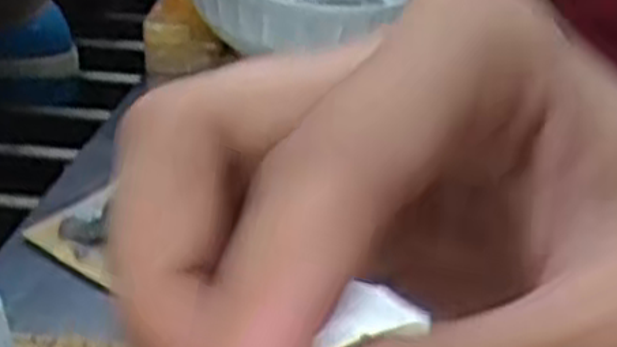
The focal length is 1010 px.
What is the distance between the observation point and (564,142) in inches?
5.94

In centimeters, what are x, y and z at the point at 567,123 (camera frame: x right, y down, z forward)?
(3.9, -0.8, 15.1)

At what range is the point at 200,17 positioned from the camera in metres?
0.705

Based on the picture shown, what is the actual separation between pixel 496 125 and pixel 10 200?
0.580 meters

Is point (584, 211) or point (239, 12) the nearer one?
point (584, 211)

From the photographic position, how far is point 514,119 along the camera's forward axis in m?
0.150

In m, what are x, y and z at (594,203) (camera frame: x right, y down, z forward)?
(0.043, 0.004, 0.150)

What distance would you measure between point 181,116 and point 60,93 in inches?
26.94

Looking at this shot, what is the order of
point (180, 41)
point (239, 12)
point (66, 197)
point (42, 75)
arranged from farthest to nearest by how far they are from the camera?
1. point (42, 75)
2. point (180, 41)
3. point (239, 12)
4. point (66, 197)

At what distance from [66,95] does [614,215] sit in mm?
704

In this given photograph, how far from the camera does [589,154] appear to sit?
0.151m

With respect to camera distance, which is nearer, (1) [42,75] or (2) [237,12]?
(2) [237,12]

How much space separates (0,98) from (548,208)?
2.298 ft

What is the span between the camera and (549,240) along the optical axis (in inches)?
5.90

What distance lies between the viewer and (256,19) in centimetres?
66.0

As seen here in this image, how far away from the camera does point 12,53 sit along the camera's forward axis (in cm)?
80.0

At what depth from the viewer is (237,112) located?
0.150m

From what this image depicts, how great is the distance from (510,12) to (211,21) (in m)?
0.554

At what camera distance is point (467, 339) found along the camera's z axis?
128 millimetres

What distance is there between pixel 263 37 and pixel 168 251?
0.536m

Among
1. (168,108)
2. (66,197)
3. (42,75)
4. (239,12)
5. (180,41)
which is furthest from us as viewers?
(42,75)

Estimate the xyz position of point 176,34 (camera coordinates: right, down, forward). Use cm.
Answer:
(-9.6, -10.1, 73.4)

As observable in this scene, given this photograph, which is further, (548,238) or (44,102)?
(44,102)
